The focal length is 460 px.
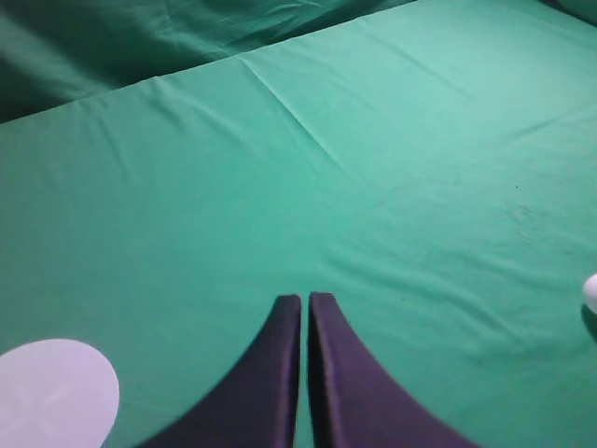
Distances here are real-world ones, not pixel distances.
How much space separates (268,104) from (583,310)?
0.432 m

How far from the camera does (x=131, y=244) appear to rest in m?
0.468

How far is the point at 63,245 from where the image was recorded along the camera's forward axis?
1.535 feet

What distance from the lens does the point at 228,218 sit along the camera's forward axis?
1.608 ft

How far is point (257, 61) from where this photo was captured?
27.37 inches

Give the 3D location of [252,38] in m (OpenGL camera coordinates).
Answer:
(-0.074, 0.273, -0.741)

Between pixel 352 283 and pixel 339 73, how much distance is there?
1.173 ft

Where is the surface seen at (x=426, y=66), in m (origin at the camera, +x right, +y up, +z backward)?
(0.190, 0.209, -0.681)

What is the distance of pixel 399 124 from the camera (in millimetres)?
593

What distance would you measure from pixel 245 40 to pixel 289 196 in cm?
34.9

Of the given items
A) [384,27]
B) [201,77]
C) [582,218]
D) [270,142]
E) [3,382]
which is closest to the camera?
[3,382]

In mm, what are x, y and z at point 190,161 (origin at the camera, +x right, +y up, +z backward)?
(-129, 57, -551)

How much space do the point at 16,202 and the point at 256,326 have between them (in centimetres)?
31.1

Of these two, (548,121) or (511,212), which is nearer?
(511,212)

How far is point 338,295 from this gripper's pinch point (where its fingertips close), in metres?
0.312

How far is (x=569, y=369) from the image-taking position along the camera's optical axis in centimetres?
37.9

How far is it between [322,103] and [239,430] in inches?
23.19

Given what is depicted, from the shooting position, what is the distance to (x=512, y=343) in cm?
39.4

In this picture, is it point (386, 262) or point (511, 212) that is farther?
point (511, 212)

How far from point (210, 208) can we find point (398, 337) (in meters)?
0.236

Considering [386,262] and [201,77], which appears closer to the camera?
[386,262]

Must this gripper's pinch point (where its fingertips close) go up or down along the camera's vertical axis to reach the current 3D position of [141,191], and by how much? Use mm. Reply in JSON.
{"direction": "up", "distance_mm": 51}

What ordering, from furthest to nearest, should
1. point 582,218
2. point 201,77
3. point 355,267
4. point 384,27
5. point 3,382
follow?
point 384,27 → point 201,77 → point 582,218 → point 355,267 → point 3,382

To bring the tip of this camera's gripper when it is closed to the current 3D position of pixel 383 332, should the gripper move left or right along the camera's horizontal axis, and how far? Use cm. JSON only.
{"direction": "right", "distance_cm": 7.3}

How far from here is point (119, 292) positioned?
43.0 centimetres

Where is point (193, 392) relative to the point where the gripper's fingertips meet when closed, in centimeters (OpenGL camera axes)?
(-8.6, -11.5, -24.8)

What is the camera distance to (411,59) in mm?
694
